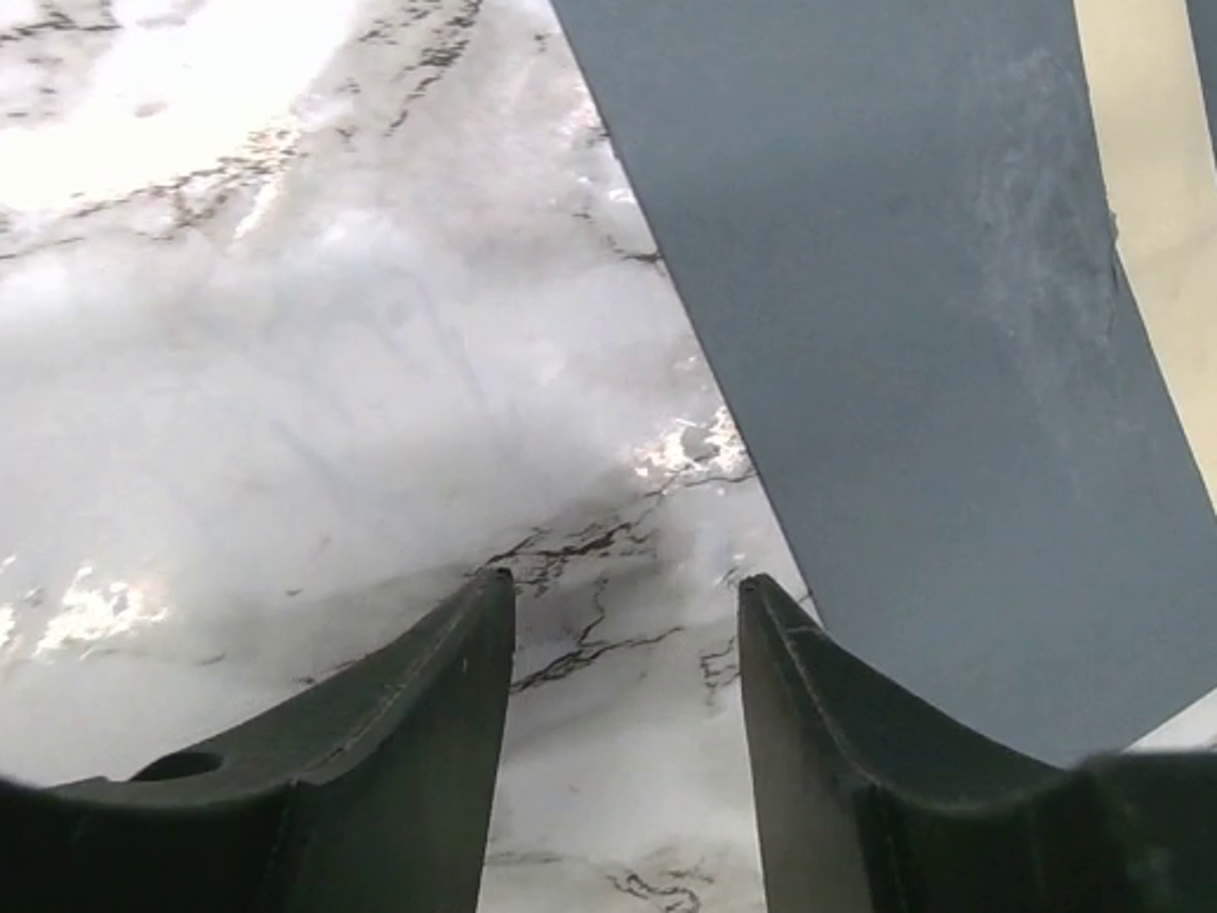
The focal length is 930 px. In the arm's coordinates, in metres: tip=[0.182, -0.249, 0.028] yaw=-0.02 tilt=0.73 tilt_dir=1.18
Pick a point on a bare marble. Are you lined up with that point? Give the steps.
Bare marble: at (297, 330)
Where the gripper would land if lowered vertically: (598, 569)
Offset right in the picture: about -0.047 m
Offset up in the picture: about 0.043 m
Picture right, in the arm's axes = (cos(yaw), sin(yaw)) = (cos(-0.02), sin(-0.02)) = (1.000, -0.020)
Picture up, in the arm's axes = (-sin(yaw), cos(yaw)) = (0.020, 1.000)
Move = offset right * picture right + offset up * picture up = -0.047 * (1.000, -0.020) + 0.043 * (0.020, 1.000) = (-0.046, 0.044) m
New position = tip + move = (0.182, -0.249) + (-0.046, 0.044) = (0.136, -0.205) m
Distance to move = sqrt((-0.046)^2 + 0.044^2) = 0.064 m
Lined up (within 0.02 m)? 0.064 >= 0.02, so no
